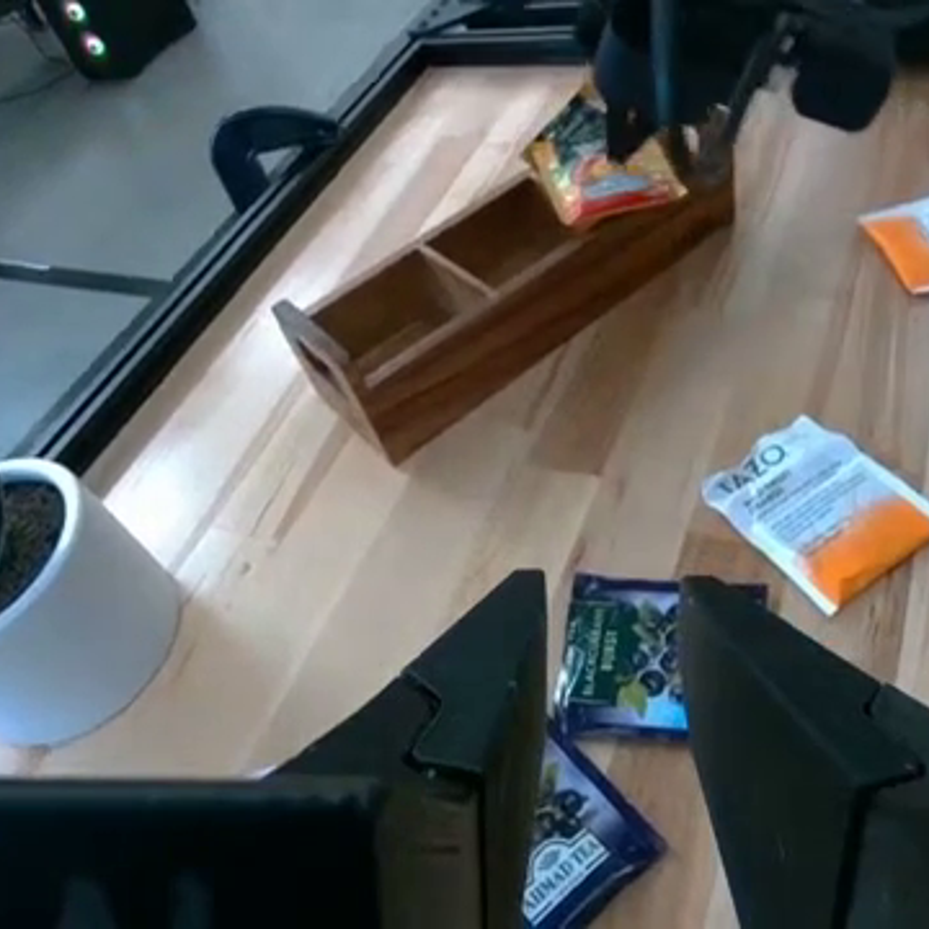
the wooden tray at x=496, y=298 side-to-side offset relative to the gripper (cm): 3.6 to the left
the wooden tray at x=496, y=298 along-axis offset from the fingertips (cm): 29.8
